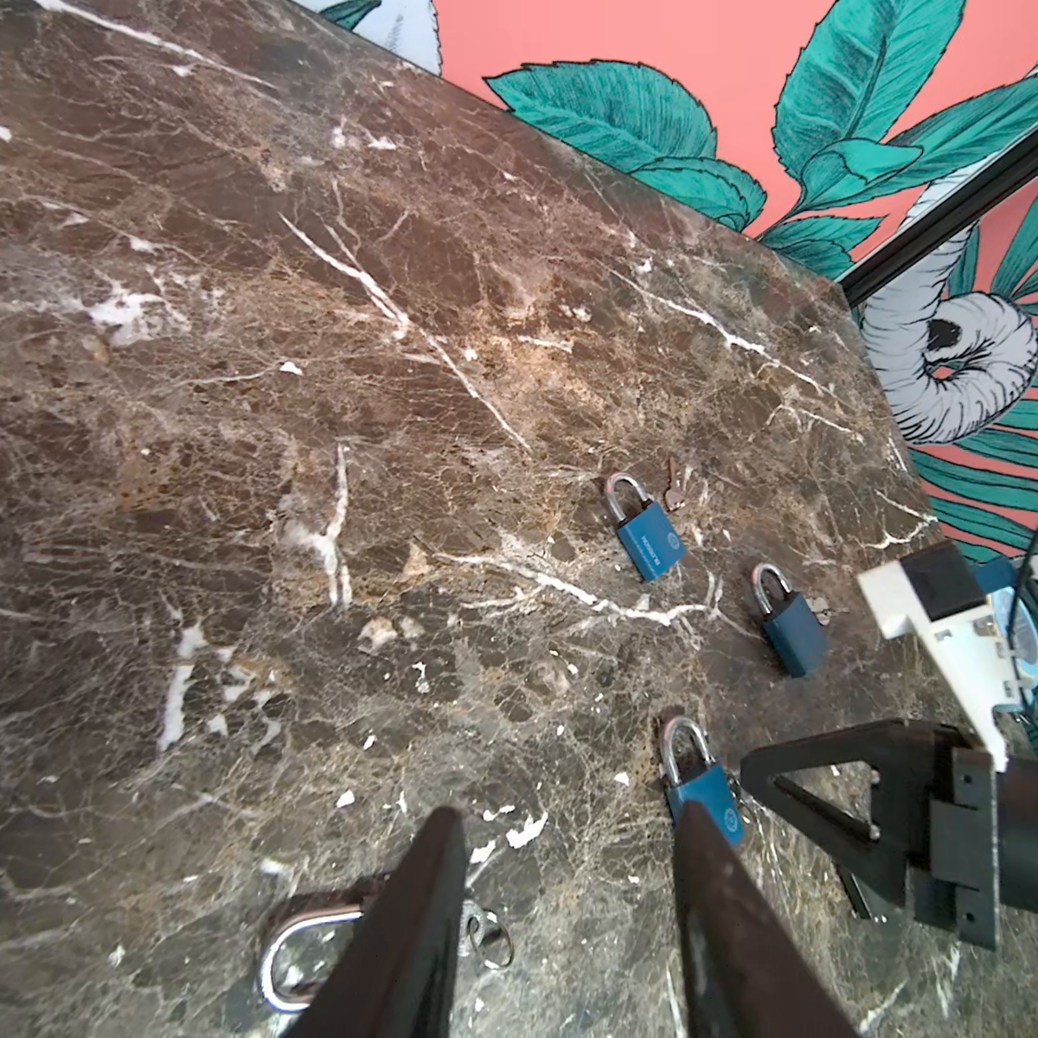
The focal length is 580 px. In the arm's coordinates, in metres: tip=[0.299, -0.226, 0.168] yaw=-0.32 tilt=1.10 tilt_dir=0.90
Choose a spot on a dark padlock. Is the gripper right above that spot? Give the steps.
Dark padlock: pixel (304, 952)
Where the gripper would land: (306, 855)
Offset right in the image ≈ 0.004 m
Offset up in the image ≈ -0.026 m
Image right, in the arm's axes = (cos(yaw), sin(yaw)) = (cos(-0.32), sin(-0.32)) = (0.949, -0.315)
Image up, in the arm's axes = (-sin(yaw), cos(yaw)) = (0.315, 0.949)
Move = offset right × image right + offset up × image up = 0.004 × (0.949, -0.315) + (-0.026) × (0.315, 0.949) = (-0.004, -0.026) m
Target = tip + move = (0.299, -0.226) + (-0.004, -0.026) = (0.295, -0.252) m
Length of the move = √((-0.004)² + (-0.026)²) = 0.026 m
Lined up (within 0.02 m)? 0.026 ≥ 0.02, so no
